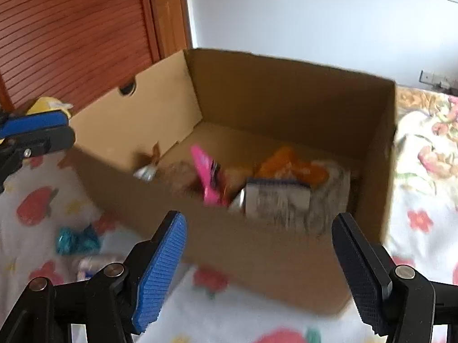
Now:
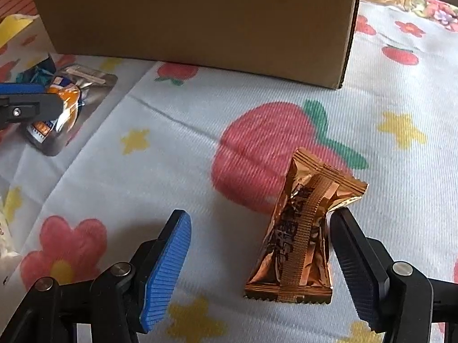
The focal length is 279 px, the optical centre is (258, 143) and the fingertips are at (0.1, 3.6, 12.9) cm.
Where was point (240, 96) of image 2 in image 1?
[260, 318]
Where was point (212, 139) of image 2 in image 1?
out of view
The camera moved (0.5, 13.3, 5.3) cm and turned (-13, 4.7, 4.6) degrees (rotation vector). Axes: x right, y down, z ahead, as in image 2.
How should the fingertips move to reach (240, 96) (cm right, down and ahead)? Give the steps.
Match in image 1: (260, 318)
Lens distortion: too large to triangulate
Estimated depth ≈ 18.2 cm
Right of the camera = (x − centre x) × depth / focal length = (240 − 258) × 18.2 / 279 = -1.2 cm
Down from the camera = (y − centre y) × depth / focal length = (96 − 143) × 18.2 / 279 = -3.1 cm
From the fingertips = (right, down, depth) − fingertips = (-1.2, -3.1, 18.2) − (0.1, 3.6, 12.9) = (-1.3, -6.7, 5.3) cm
Would closing now pinch that exact spot? no
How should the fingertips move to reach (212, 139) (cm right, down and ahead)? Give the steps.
Match in image 1: out of view, so can't triangulate
Estimated depth ≈ 15.9 cm
Right of the camera = (x − centre x) × depth / focal length = (212 − 258) × 15.9 / 279 = -2.6 cm
Down from the camera = (y − centre y) × depth / focal length = (139 − 143) × 15.9 / 279 = -0.2 cm
From the fingertips = (right, down, depth) − fingertips = (-2.6, -0.2, 15.9) − (0.1, 3.6, 12.9) = (-2.7, -3.8, 3.0) cm
Would closing now pinch that exact spot? no
